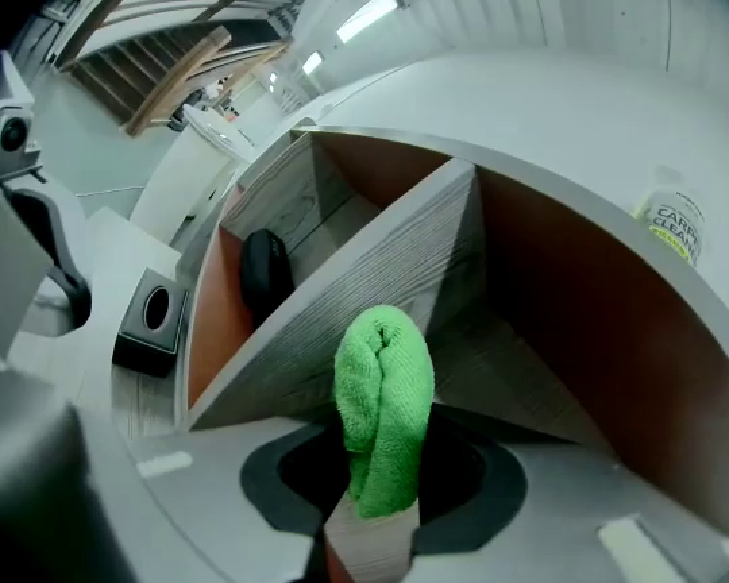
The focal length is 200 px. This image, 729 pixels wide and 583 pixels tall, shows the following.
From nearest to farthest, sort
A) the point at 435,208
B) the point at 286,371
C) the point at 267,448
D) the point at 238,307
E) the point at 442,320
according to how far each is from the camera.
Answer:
the point at 267,448 → the point at 435,208 → the point at 286,371 → the point at 442,320 → the point at 238,307

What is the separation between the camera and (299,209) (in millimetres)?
338

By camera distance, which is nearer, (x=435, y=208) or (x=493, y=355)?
(x=435, y=208)

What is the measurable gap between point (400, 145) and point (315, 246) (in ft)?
0.870

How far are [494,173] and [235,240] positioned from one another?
0.364m

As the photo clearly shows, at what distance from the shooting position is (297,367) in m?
0.094

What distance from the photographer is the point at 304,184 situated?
0.313 m

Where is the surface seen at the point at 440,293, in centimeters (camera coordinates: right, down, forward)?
(4.2, 0.1, 10.8)

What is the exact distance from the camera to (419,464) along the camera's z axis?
6.5 centimetres

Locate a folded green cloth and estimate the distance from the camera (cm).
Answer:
[382, 400], 7.2 cm

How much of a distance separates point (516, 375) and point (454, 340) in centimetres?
5.8

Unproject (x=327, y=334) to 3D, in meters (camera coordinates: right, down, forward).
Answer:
(-0.017, 0.019, 0.088)

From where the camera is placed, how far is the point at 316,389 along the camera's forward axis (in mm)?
116

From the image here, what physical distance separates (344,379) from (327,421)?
0.018 metres

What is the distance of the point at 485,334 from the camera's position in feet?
0.483

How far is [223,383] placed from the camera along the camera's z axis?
83 millimetres

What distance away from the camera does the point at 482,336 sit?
0.484 ft

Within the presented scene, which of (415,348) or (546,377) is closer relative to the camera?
(415,348)
